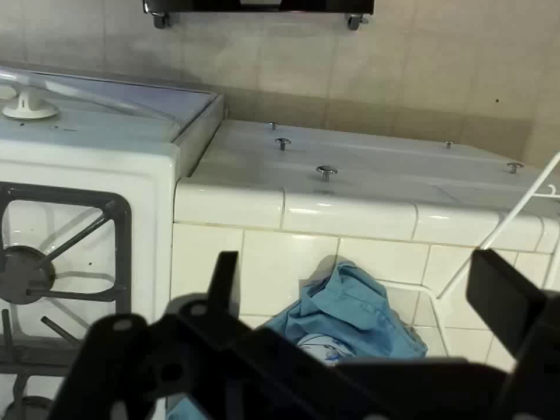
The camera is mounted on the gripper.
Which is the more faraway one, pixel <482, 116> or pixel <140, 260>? pixel <482, 116>
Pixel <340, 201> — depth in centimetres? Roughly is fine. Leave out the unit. 48
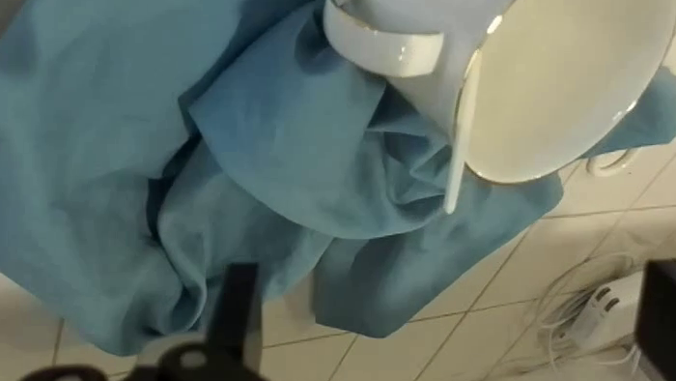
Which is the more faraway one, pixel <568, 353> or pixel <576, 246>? pixel <568, 353>
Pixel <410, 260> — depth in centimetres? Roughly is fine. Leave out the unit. 39
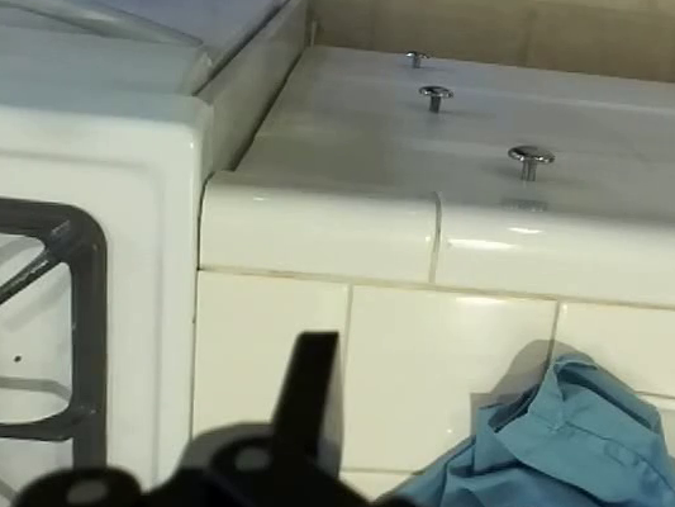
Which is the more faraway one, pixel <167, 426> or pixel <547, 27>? pixel <547, 27>
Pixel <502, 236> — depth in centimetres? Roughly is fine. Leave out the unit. 47
